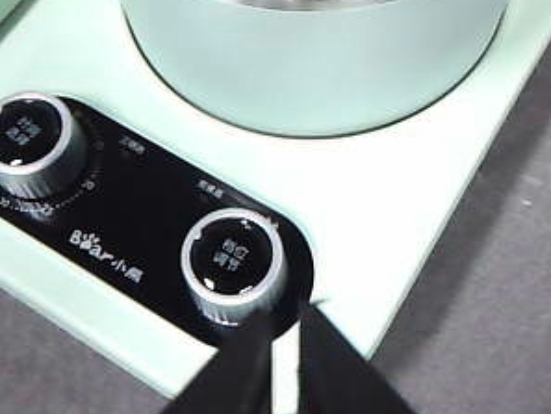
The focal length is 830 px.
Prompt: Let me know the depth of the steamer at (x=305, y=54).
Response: Roughly 24.9 cm.

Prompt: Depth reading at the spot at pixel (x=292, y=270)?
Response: Roughly 27.8 cm.

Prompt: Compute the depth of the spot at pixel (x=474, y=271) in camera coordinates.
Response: Roughly 33.9 cm.

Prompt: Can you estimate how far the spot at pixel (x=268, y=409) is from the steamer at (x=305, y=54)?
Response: Roughly 15.9 cm.

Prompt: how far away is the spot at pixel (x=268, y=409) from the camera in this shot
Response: Roughly 10.7 cm.

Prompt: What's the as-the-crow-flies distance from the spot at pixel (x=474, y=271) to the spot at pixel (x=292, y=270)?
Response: Roughly 9.6 cm.

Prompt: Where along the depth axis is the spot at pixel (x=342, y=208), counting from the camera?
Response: Roughly 29.2 cm.

